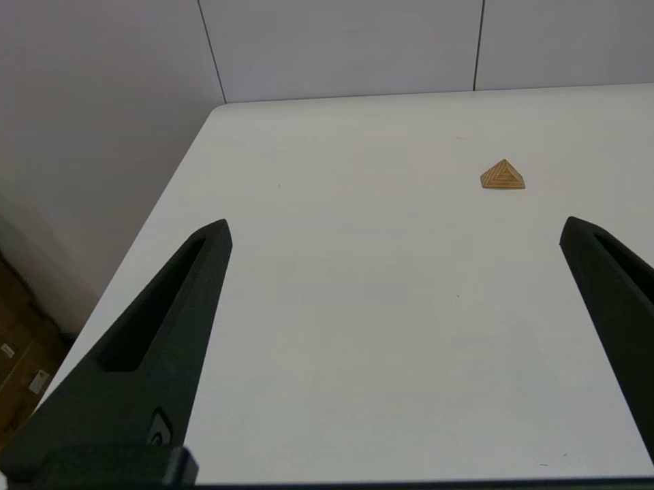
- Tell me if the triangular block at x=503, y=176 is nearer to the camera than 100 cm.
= Yes
